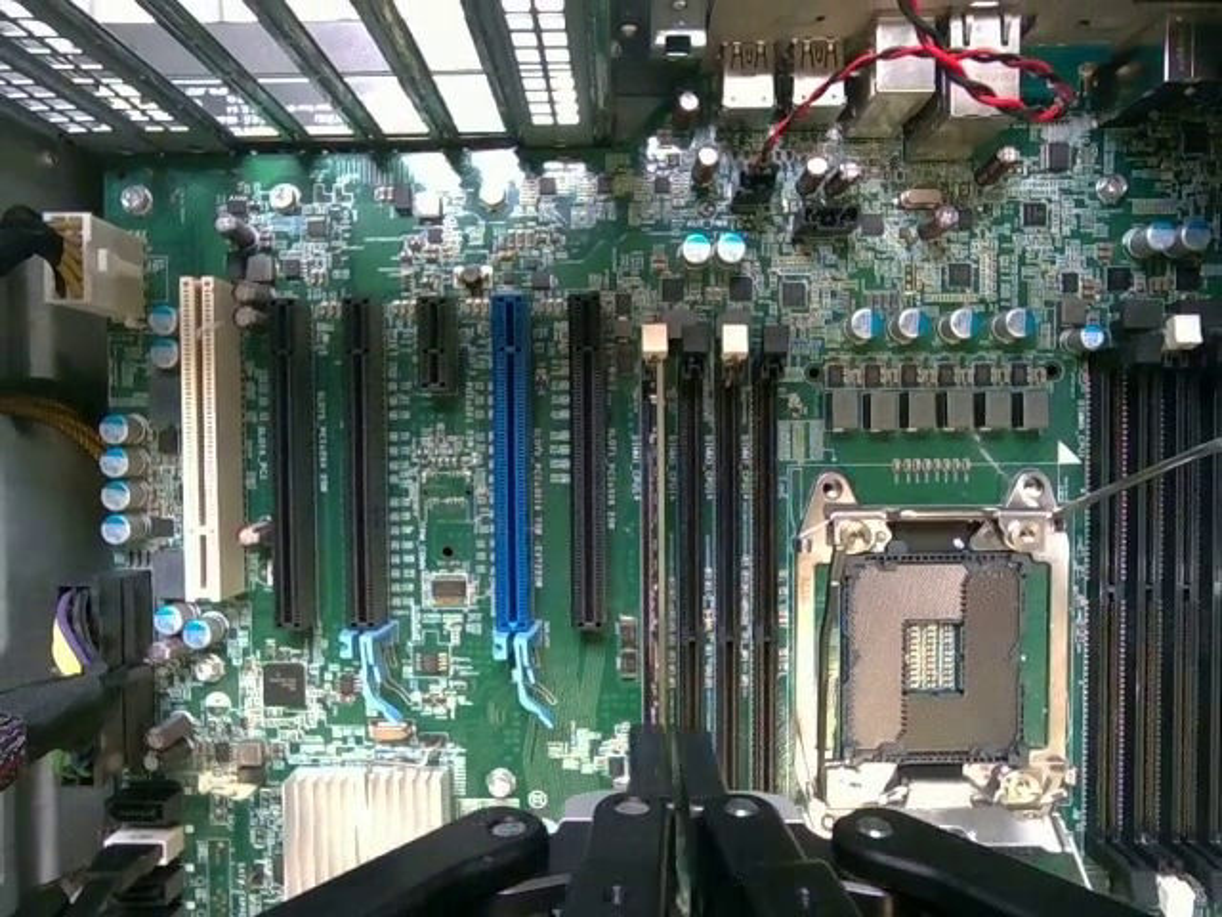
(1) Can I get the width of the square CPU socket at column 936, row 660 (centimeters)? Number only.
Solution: 4.9
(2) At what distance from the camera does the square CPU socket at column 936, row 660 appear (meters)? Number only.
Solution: 0.209
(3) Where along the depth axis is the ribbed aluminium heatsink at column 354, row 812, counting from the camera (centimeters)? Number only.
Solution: 20.6
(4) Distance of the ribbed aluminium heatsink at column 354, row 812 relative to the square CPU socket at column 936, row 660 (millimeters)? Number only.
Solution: 167
